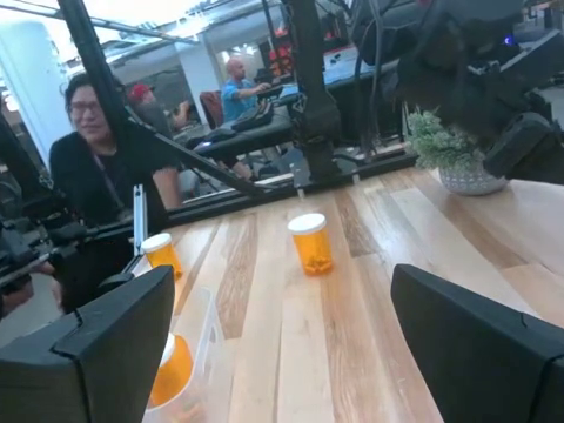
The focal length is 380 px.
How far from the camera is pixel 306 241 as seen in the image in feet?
1.491

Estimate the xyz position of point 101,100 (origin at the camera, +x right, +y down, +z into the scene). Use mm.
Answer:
(-343, -211, 696)

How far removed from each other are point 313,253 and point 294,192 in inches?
12.64

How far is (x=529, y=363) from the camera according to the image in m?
0.064

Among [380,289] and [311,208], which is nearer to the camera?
[380,289]

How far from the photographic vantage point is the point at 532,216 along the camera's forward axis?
1.528ft

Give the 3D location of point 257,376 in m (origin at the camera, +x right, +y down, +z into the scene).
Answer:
(-0.022, 0.148, 0.340)

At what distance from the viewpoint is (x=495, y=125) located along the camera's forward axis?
0.387 meters

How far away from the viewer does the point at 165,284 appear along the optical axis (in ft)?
0.306

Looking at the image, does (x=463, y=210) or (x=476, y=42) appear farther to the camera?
(x=463, y=210)

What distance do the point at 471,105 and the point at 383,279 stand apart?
0.197 m

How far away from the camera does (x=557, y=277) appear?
360 millimetres

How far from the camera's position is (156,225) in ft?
2.594

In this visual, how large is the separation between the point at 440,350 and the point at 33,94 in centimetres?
446.2

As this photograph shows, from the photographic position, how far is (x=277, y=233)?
0.622 m

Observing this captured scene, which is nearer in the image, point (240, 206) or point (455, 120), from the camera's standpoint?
point (455, 120)

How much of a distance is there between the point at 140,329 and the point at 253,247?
1.695 feet

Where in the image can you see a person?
(99, 153)
